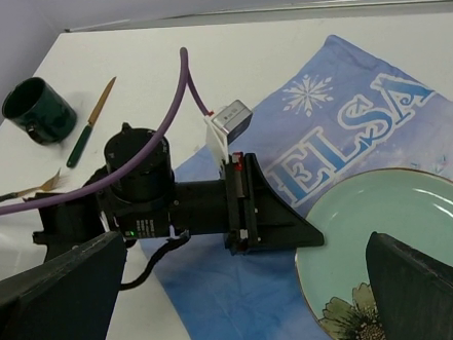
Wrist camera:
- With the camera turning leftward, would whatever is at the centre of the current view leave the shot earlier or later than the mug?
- Earlier.
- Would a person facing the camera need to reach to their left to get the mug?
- No.
